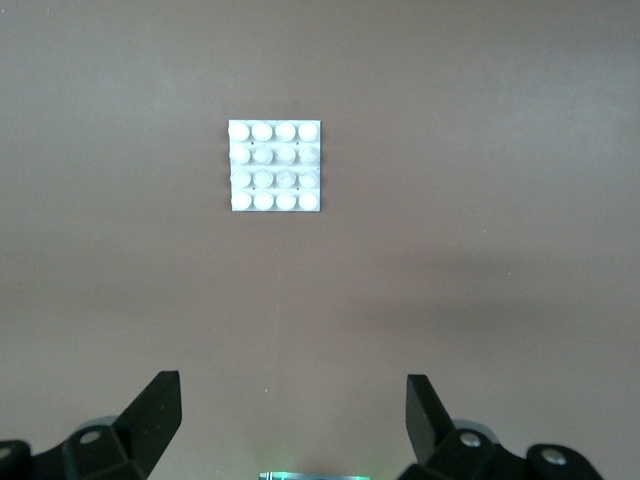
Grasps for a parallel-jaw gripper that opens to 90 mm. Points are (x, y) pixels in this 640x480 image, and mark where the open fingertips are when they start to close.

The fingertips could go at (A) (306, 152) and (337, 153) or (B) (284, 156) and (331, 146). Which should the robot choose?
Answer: B

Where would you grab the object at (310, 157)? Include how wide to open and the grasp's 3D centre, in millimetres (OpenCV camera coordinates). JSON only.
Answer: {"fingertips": [[307, 140], [308, 170]], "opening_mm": 41, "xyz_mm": [-21, -122, 549]}

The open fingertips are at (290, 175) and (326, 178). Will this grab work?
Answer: No

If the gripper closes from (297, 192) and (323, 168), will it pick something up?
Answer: Yes

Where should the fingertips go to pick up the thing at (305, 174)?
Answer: [[293, 191], [324, 167]]

